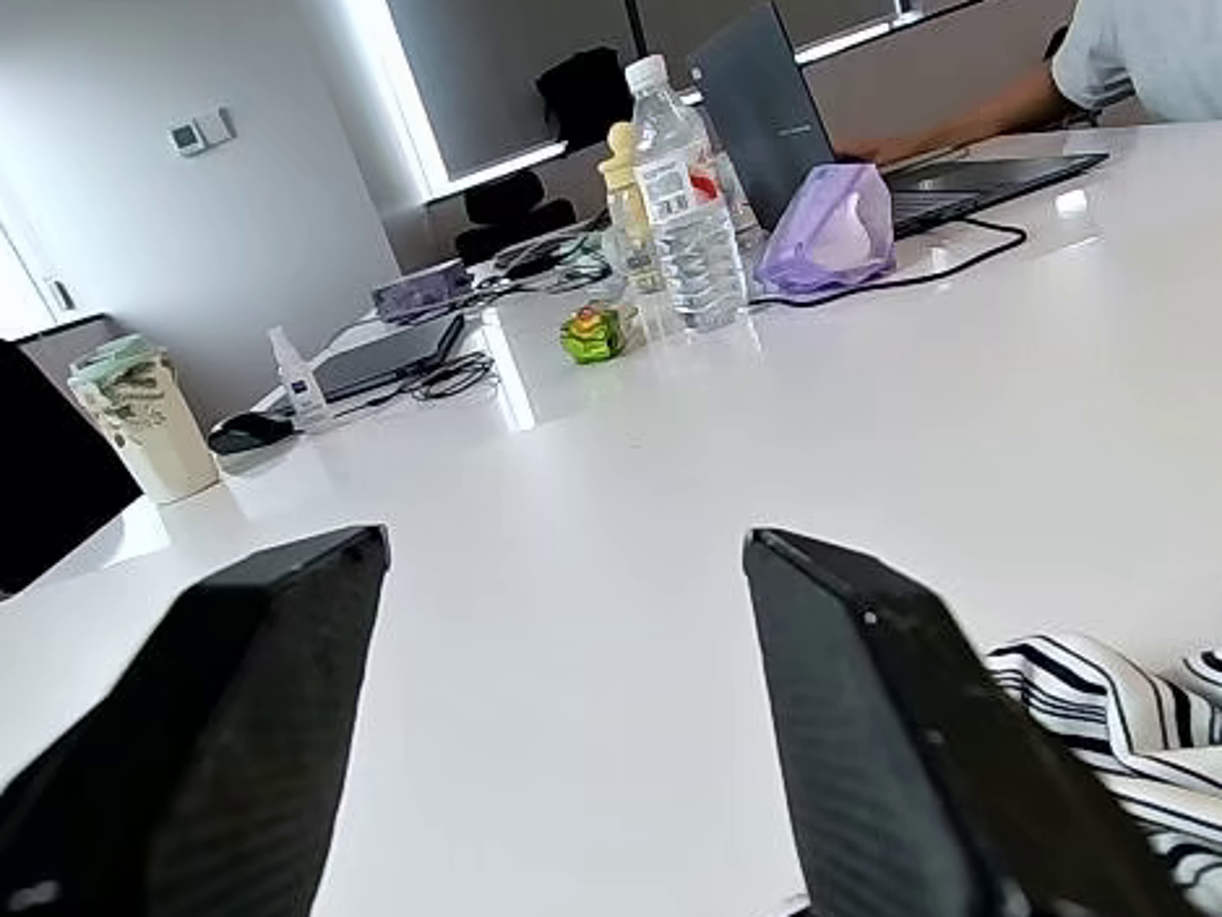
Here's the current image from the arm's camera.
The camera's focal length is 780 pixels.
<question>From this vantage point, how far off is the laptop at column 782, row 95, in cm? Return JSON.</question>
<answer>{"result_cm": 80.0}</answer>
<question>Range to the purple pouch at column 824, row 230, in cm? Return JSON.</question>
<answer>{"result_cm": 67.7}</answer>
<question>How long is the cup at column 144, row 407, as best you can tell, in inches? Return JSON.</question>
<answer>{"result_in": 6.2}</answer>
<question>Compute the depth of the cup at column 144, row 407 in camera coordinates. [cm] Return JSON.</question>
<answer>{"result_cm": 73.2}</answer>
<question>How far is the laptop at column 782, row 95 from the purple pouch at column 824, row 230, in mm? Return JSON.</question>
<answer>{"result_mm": 219}</answer>
